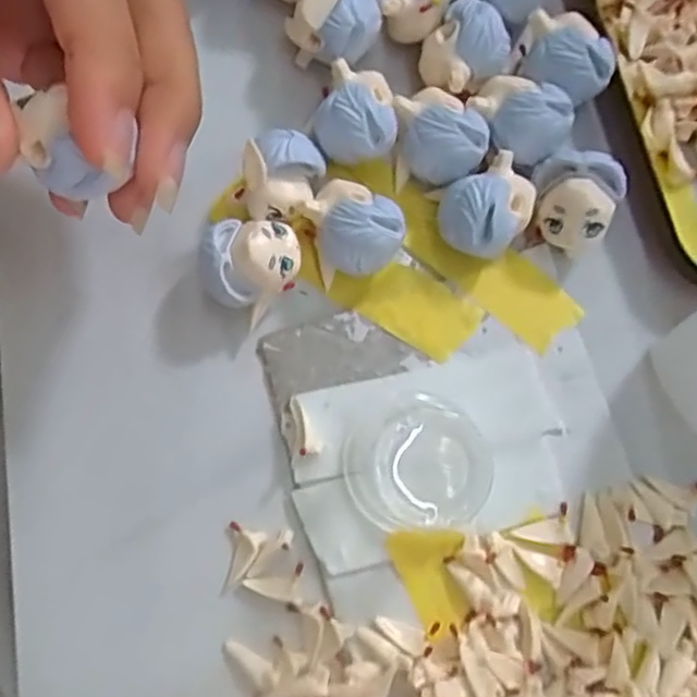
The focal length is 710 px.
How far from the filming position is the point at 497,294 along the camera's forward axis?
0.20 meters

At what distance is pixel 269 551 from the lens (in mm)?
193

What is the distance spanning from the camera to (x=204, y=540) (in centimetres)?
19.6

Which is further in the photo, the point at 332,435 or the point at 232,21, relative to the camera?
the point at 232,21

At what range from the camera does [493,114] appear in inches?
7.82

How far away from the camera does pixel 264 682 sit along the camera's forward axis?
18.9 centimetres

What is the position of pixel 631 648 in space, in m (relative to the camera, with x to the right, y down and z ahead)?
(0.072, 0.077, 0.193)

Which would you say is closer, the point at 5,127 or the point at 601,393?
the point at 5,127

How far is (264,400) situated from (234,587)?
5.1 centimetres

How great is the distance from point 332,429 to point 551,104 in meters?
0.11

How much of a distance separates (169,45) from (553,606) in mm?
169

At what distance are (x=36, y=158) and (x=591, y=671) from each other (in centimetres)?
18.1

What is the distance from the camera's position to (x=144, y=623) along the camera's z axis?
193 mm

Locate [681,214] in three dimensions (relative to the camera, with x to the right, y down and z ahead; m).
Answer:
(0.098, -0.040, 0.212)

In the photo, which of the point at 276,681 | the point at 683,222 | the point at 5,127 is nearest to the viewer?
the point at 5,127

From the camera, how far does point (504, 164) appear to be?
0.20 metres

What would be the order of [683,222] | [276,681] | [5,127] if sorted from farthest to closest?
[683,222]
[276,681]
[5,127]

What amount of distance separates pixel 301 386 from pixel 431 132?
0.08 meters

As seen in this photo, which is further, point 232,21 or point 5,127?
point 232,21

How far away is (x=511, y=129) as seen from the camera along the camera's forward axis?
197 millimetres

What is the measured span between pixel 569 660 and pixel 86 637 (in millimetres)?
126

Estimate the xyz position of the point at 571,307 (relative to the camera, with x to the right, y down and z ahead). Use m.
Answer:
(0.064, -0.012, 0.207)

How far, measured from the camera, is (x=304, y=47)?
8.10 inches
